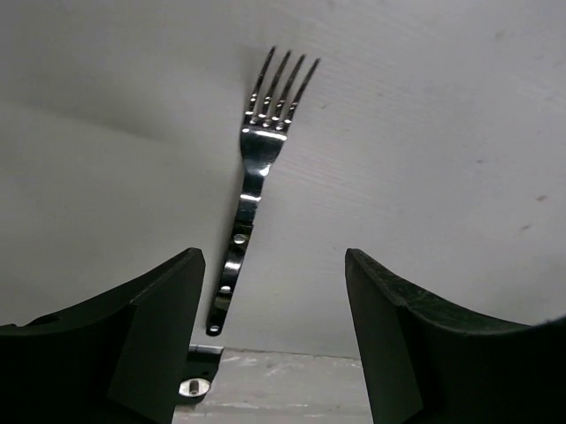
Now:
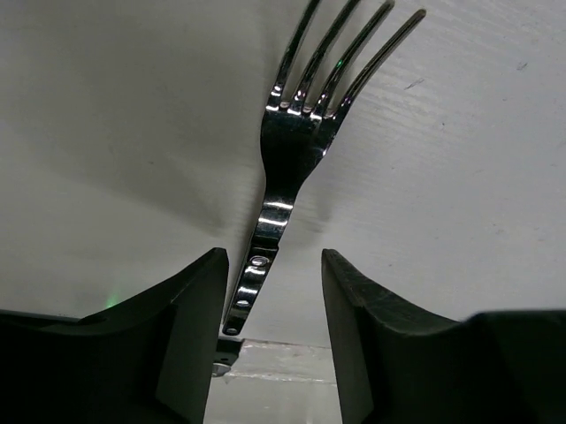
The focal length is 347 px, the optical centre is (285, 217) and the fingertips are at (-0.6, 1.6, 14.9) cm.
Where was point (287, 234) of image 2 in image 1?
[258, 214]
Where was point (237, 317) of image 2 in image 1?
[220, 309]
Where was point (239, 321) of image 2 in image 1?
[221, 314]
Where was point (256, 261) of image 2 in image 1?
[237, 240]
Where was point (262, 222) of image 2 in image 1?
[242, 199]
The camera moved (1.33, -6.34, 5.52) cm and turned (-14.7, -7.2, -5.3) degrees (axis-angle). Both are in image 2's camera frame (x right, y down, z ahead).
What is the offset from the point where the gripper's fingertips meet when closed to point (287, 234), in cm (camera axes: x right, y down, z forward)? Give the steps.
Same point in image 1: (258, 214)
Lens distortion: small
With the camera's turn undone = (258, 214) rotated by (14.7, 7.2, 5.3) degrees = (306, 122)
Parallax in y = 122 - 234 = -112 px
Pixels from centre = 122 - 217 = -95 px
Depth = (focal length × move down - pixels from centre × move ahead) / parallax = (347 × (-6.34) - (-95) × 5.52) / (-112) = (-2199.98 - (-524.4)) / (-112) = -1675.58 / (-112) = 15.0 cm
Right of the camera = (x - centre x) × depth / focal length = (287 - 285) × 15.0 / 347 = 0.1 cm
Down from the camera = (y - centre y) × depth / focal length = (234 - 217) × 15.0 / 347 = 0.7 cm
From the fingertips = (right, down, depth) - fingertips = (0.1, 0.7, 15.0) - (-0.6, 1.6, 14.9) = (0.7, -0.9, 0.1) cm
Between the fingers? maybe
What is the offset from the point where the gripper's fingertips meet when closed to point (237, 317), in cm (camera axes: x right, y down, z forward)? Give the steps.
Same point in image 1: (220, 309)
Lens distortion: small
With the camera's turn undone = (220, 309) rotated by (14.7, 7.2, 5.3) degrees = (262, 213)
Parallax in y = 213 - 317 = -104 px
Pixels from centre = 213 - 217 = -4 px
Depth = (focal length × move down - pixels from centre × move ahead) / parallax = (347 × (-6.34) - (-4) × 5.52) / (-104) = (-2199.98 - (-22.08)) / (-104) = -2177.9 / (-104) = 20.9 cm
Right of the camera = (x - centre x) × depth / focal length = (237 - 285) × 20.9 / 347 = -2.9 cm
Down from the camera = (y - centre y) × depth / focal length = (317 - 217) × 20.9 / 347 = 6.0 cm
From the fingertips = (right, down, depth) - fingertips = (-2.9, 6.0, 20.9) - (-0.6, 1.6, 14.9) = (-2.3, 4.4, 6.0) cm
Between the fingers? no
